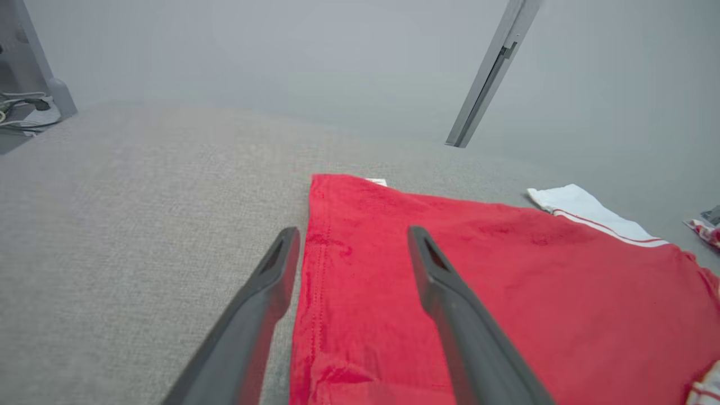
Depth to the point at column 496, row 221, please. (in centimeters) Reply in plain English.

The camera is 26.8 centimetres from the point at column 496, row 221.

Depth to the point at column 373, row 117, please. (in centimeters) Reply in plain English.

The camera is 69.7 centimetres from the point at column 373, row 117.

Depth to the point at column 410, row 319, please. (in centimeters) Reply in plain English.

The camera is 18.6 centimetres from the point at column 410, row 319.

Depth to the point at column 71, row 279, please. (in centimeters) Reply in plain English.

The camera is 16.4 centimetres from the point at column 71, row 279.

Depth to the point at column 113, row 144, please. (in centimeters) Reply in plain English.

The camera is 27.4 centimetres from the point at column 113, row 144.

